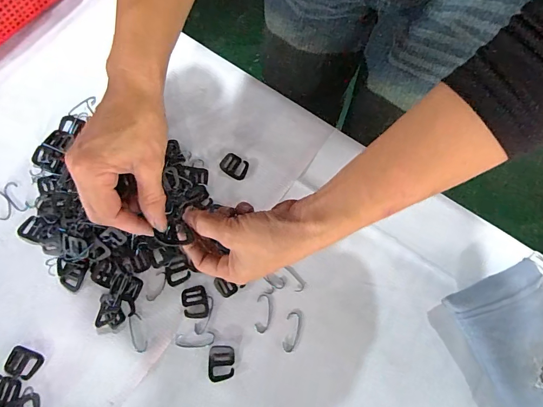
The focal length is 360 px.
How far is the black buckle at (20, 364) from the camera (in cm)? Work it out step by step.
Endpoints: (8, 356), (39, 368)
Actual size: about 3.2 cm
Apparent size = sqrt((39 - 8)^2 + (368 - 356)^2) = 33 px
Distance = focal length * actual size / apparent size = 360 * 3.2 / 33 = 34.9 cm
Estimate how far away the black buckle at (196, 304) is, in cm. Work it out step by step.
Endpoints: (195, 285), (195, 318)
Actual size: about 3.4 cm
Apparent size = 318 - 285 = 33 px
Distance = focal length * actual size / apparent size = 360 * 3.4 / 33 = 37.1 cm
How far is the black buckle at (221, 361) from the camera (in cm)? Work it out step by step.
Endpoints: (221, 345), (221, 381)
Actual size: about 3.6 cm
Apparent size = 381 - 345 = 36 px
Distance = focal length * actual size / apparent size = 360 * 3.6 / 36 = 36.0 cm
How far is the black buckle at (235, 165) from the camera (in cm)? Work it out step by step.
Endpoints: (221, 159), (246, 174)
Actual size: about 3.4 cm
Apparent size = sqrt((246 - 221)^2 + (174 - 159)^2) = 29 px
Distance = focal length * actual size / apparent size = 360 * 3.4 / 29 = 42.2 cm
